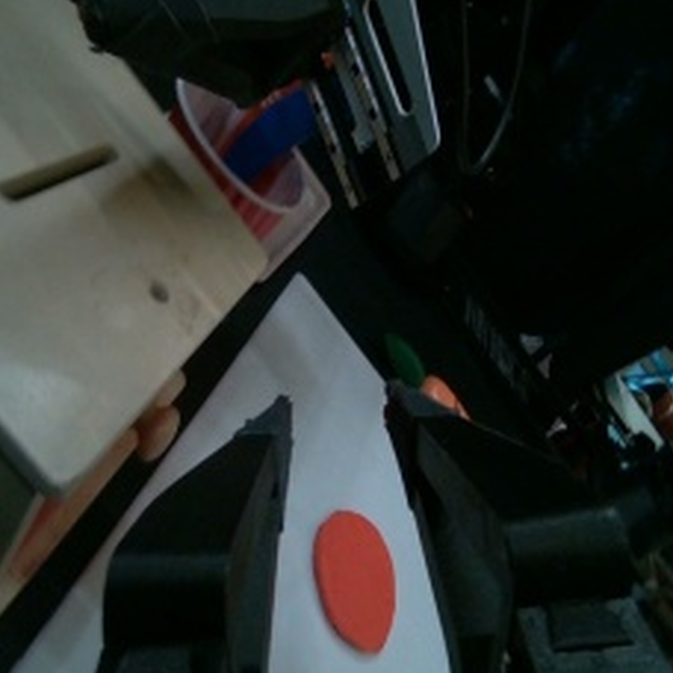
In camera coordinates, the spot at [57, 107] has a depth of 7.1 inches.
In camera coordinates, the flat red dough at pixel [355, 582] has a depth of 11.7 inches.
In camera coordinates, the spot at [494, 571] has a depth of 3.1 inches.
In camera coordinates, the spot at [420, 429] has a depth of 4.4 inches.
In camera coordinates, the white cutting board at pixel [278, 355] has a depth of 14.2 inches.
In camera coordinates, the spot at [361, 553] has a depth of 12.3 inches.
